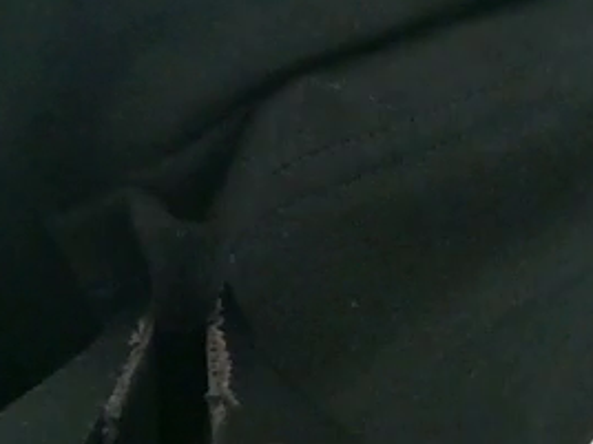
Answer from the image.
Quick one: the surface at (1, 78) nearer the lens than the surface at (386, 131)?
yes
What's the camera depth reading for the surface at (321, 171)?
165 millimeters
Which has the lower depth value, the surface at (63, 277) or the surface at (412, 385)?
the surface at (63, 277)
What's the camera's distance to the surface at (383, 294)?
174 millimeters
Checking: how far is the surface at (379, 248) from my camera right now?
172 millimeters
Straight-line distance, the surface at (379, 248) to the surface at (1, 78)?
78 millimeters
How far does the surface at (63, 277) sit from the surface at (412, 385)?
76 millimeters
